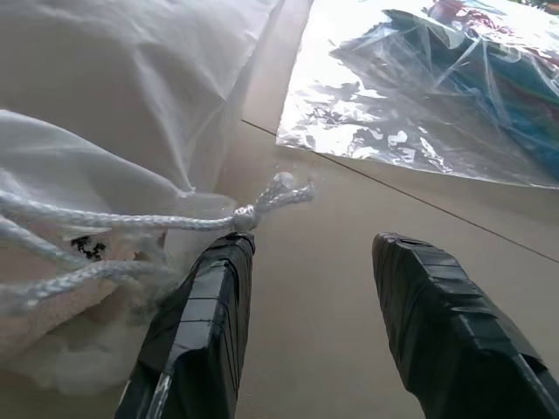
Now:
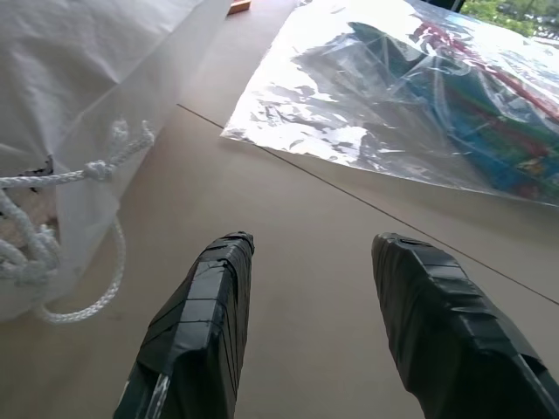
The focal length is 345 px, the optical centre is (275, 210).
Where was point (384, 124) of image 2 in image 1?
[438, 120]
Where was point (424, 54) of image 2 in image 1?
[469, 41]
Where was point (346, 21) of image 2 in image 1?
[380, 9]
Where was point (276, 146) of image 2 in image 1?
[335, 151]
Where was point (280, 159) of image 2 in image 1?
[342, 165]
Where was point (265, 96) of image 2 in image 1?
[311, 96]
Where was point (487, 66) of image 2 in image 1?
[541, 51]
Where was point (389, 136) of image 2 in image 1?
[446, 133]
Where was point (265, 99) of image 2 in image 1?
[312, 100]
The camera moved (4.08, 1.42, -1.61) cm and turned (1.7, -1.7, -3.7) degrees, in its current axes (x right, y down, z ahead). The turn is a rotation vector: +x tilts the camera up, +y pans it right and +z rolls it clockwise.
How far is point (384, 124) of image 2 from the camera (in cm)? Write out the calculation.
Same point in image 1: (438, 120)
Lens distortion: small
With the camera's turn undone = (438, 120) rotated by (-1.7, 1.7, 3.7) degrees = (455, 141)
Parallax in x = 455 − 384 = 71 px
Pixels from centre = 455 − 275 = 180 px
Depth = (focal length × move right − pixels from centre × move ahead) / parallax = (345 × 4.08 − 180 × (-1.61)) / 71 = (1407.6 − (-289.8)) / 71 = 1697.4 / 71 = 23.9 cm
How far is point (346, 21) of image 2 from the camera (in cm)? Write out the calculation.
Same point in image 1: (380, 9)
Lens distortion: small
With the camera's turn undone = (380, 9) rotated by (-1.7, 1.7, 3.7) degrees = (402, 28)
Parallax in x = 402 − 346 = 56 px
Pixels from centre = 402 − 275 = 127 px
Depth = (focal length × move right − pixels from centre × move ahead) / parallax = (345 × 4.08 − 127 × (-1.61)) / 56 = (1407.6 − (-204.47)) / 56 = 1612.07 / 56 = 28.8 cm
